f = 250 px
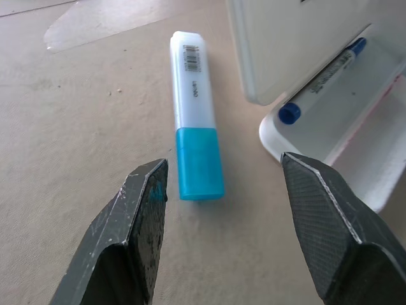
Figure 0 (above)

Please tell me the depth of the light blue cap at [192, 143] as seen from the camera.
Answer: approximately 13 cm
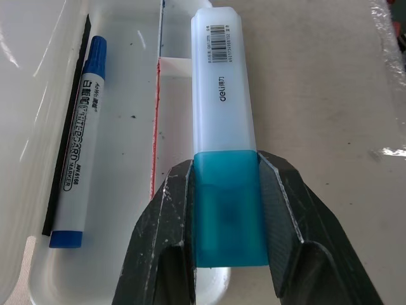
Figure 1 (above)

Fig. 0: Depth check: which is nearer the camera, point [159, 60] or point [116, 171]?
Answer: point [116, 171]
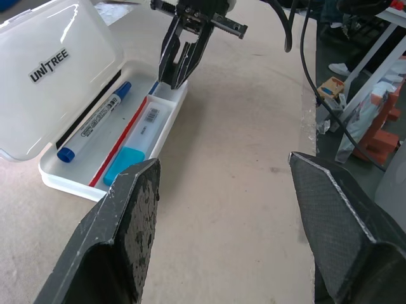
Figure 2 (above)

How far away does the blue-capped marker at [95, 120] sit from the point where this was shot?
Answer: approximately 24 cm
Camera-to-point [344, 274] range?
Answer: approximately 6 cm
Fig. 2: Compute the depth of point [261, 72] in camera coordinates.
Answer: approximately 39 cm
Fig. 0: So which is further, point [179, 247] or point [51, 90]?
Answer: point [51, 90]
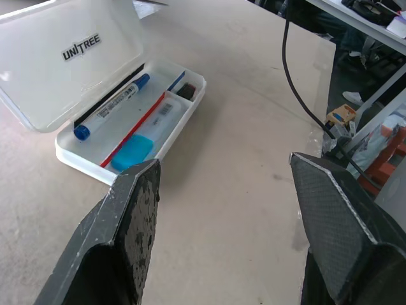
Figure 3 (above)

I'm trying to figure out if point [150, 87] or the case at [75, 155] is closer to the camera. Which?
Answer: the case at [75, 155]
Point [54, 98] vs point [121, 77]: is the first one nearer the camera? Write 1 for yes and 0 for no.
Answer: 1
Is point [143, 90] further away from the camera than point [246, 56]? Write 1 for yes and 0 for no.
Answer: 0
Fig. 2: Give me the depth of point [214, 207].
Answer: approximately 22 cm
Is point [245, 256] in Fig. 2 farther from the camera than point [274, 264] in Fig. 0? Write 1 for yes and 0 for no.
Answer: 1
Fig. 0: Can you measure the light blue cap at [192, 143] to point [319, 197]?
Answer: approximately 7 cm
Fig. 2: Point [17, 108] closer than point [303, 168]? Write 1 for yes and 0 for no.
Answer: 0
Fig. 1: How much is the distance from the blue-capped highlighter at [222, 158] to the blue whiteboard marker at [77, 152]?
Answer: approximately 8 cm
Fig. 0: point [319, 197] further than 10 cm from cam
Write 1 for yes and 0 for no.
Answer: 0
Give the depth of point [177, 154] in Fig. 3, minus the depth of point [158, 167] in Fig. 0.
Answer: 16 cm
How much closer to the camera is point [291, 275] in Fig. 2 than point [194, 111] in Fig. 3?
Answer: 10 cm
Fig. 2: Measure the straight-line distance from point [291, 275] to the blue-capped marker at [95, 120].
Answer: approximately 22 cm
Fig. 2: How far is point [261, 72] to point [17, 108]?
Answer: approximately 32 cm
